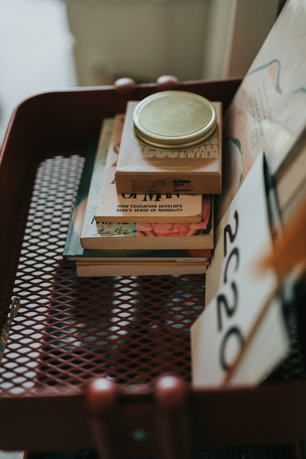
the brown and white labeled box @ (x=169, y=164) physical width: 11 cm.
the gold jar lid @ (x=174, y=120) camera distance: 61 cm.
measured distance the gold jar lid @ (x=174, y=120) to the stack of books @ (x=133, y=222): 12 cm.
